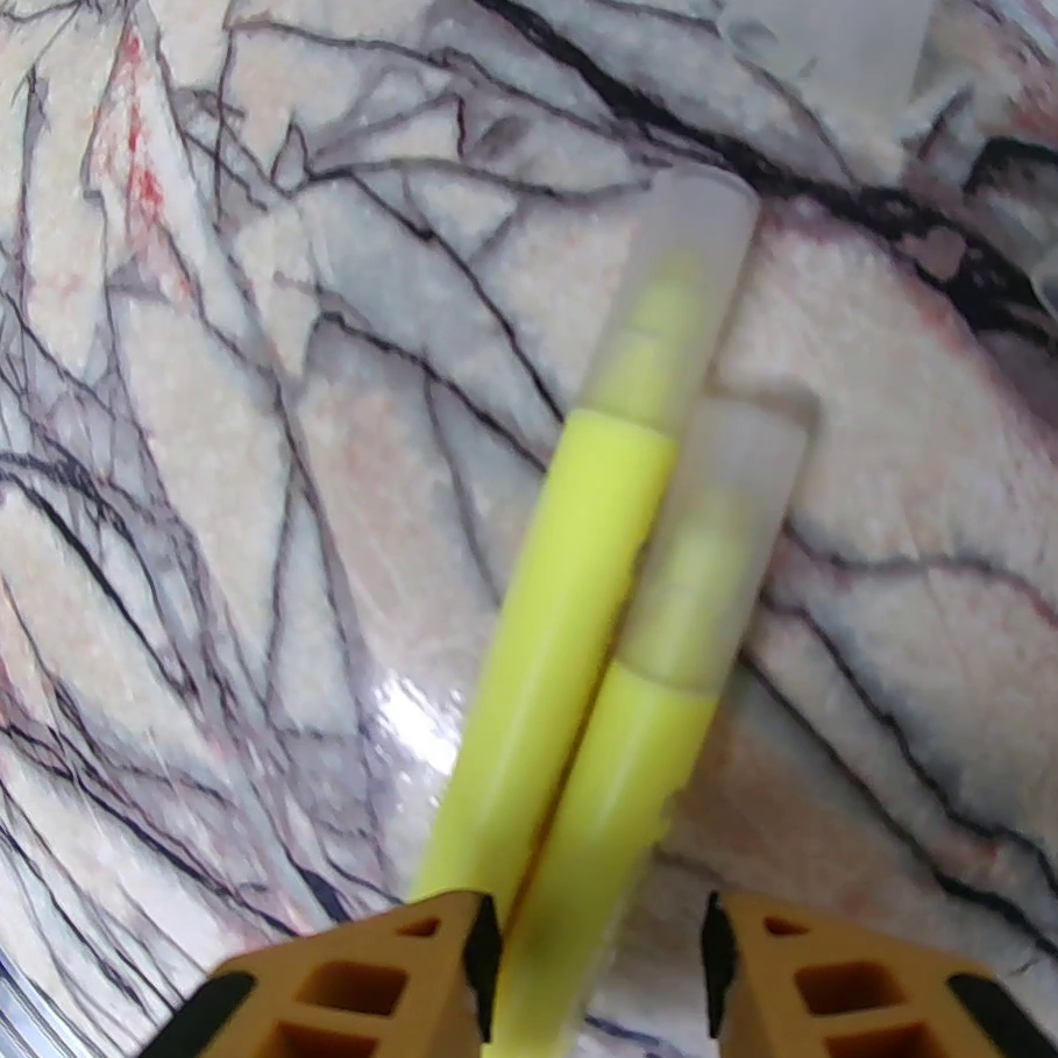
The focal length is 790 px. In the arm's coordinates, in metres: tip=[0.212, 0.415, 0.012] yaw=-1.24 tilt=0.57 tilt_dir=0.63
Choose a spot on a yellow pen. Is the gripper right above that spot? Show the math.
Yellow pen: at (619, 439)
Where the gripper would land: (624, 863)
Gap right in the picture ≈ 0.000 m
Gap up in the picture ≈ 0.054 m
Picture right, in the arm's axes = (cos(yaw), sin(yaw)) = (cos(-1.24), sin(-1.24)) = (0.325, -0.946)
Picture up, in the arm's axes = (-sin(yaw), cos(yaw)) = (0.946, 0.325)
Move = gap right × picture right + gap up × picture up = 0.000 × (0.325, -0.946) + 0.054 × (0.946, 0.325) = (0.051, 0.018) m
Target = tip + move = (0.212, 0.415) + (0.051, 0.018) = (0.263, 0.433) m
Length of the move = √(0.051² + 0.018²) = 0.054 m
Lined up (within 0.02 m)? 0.054 ≥ 0.02, so no
